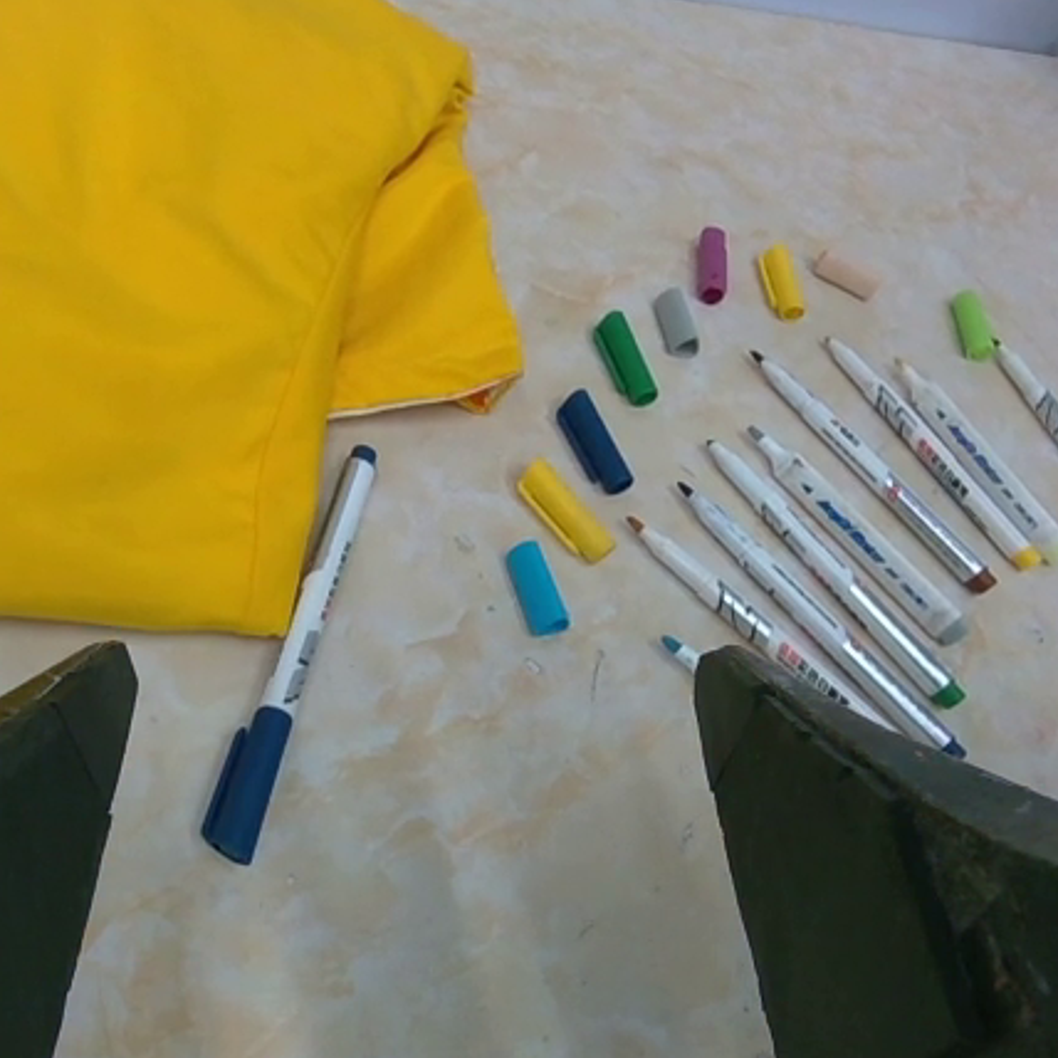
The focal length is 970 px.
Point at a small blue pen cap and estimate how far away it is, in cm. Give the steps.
Location: (592, 446)
Edges: (568, 398), (619, 494)
Apparent size = sqrt((619 - 568)^2 + (494 - 398)^2) = 109 px
Physical size: about 4.2 cm
Depth = focal length * physical size / apparent size = 970 * 4.2 / 109 = 37.4 cm
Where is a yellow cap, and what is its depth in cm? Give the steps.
Location: (542, 490)
Edges: (527, 471), (602, 556)
Apparent size = sqrt((602 - 527)^2 + (556 - 471)^2) = 113 px
Physical size: about 3.9 cm
Depth = focal length * physical size / apparent size = 970 * 3.9 / 113 = 33.5 cm
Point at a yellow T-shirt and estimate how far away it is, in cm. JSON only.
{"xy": [11, 260], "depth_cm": 26.4}
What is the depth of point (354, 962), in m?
0.25
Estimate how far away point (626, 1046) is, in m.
0.26
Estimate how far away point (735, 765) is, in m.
0.13
